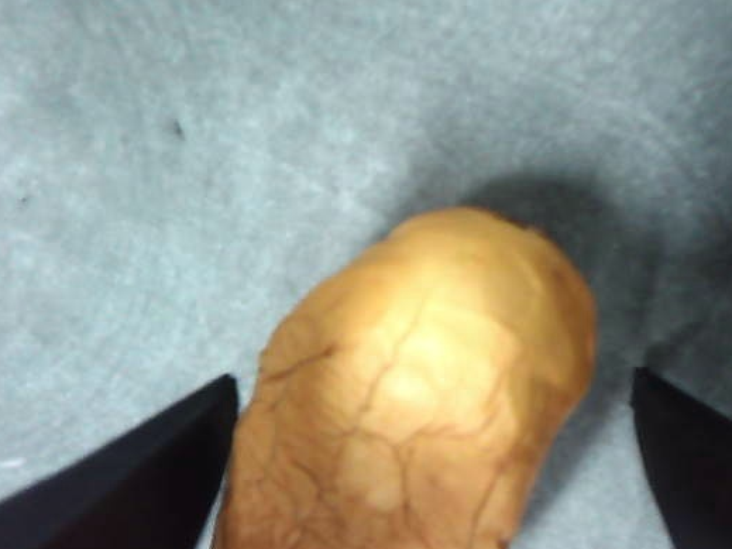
the potato @ [419, 383] target offset from the jaw tips: left by 0.3 cm, up by 2.3 cm, back by 3.0 cm
